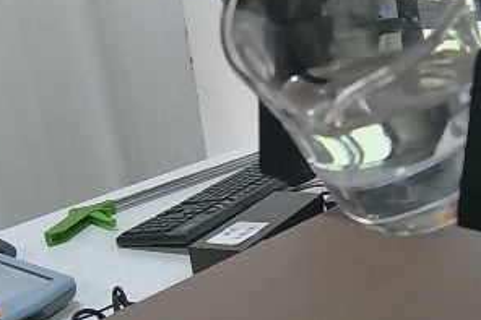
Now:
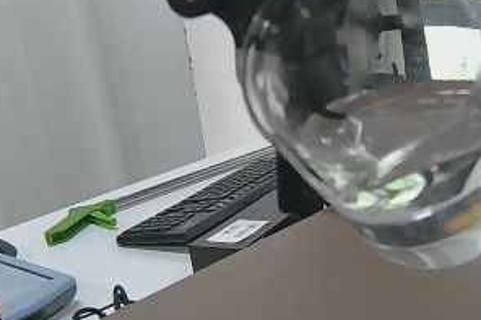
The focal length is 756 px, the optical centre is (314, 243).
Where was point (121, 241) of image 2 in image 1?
[121, 242]
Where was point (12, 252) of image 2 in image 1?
[11, 252]
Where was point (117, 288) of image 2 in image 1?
[117, 289]
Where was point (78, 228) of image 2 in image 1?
[78, 228]
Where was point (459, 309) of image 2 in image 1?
[458, 313]
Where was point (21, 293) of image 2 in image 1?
[21, 293]
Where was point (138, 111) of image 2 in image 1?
[139, 111]
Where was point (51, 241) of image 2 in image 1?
[51, 241]
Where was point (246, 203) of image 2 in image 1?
[246, 205]
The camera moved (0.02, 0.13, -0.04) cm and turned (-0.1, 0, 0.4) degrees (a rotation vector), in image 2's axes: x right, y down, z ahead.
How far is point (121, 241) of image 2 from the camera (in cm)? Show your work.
In image 1: (121, 242)
Lens distortion: small
With the camera's turn undone = (121, 242) rotated by (0.1, 0, -0.4) degrees = (121, 242)
Parallax in y = 242 - 241 = 1 px, too small to triangulate
Depth ≈ 115.9 cm
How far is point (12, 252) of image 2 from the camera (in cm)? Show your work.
In image 1: (11, 252)
Lens distortion: small
With the camera's turn undone = (11, 252) rotated by (0.1, 0, -0.4) degrees = (11, 253)
Parallax in x = 11 - 12 = -1 px, too small to triangulate
Depth ≈ 113.4 cm
